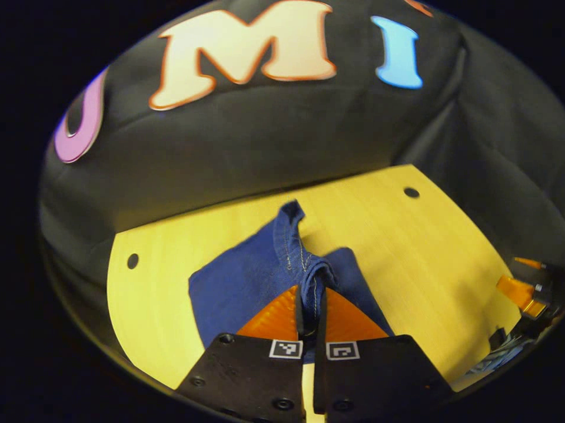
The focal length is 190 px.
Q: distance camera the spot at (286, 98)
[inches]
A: 10 inches.
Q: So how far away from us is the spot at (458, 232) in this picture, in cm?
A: 33 centimeters.
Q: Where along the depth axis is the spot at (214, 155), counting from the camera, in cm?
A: 32 centimeters.
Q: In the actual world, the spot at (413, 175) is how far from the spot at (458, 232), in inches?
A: 11 inches.
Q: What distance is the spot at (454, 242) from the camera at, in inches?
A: 12 inches.
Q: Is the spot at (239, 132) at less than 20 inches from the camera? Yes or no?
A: Yes.
